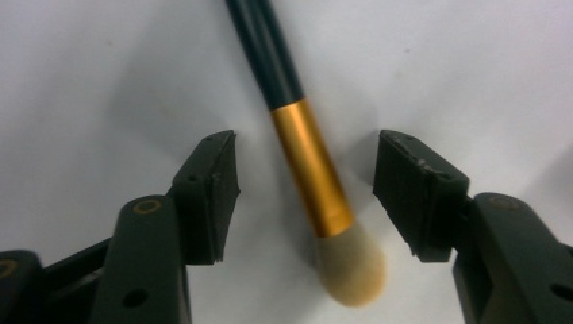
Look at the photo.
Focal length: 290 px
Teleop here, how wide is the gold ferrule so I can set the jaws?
About 13 millimetres.
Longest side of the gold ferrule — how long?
About 45 millimetres.
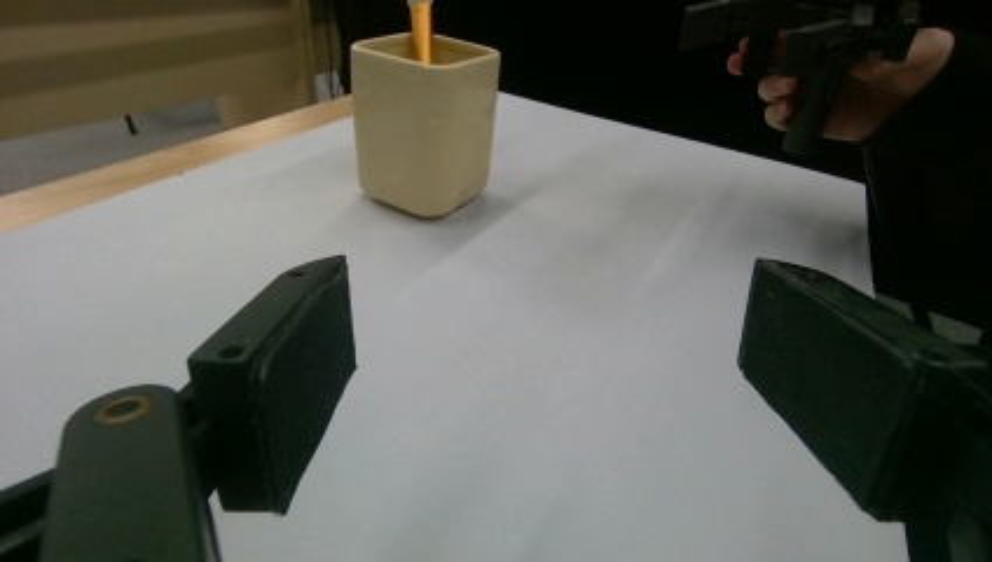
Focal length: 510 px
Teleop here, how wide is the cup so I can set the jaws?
About 97 millimetres.
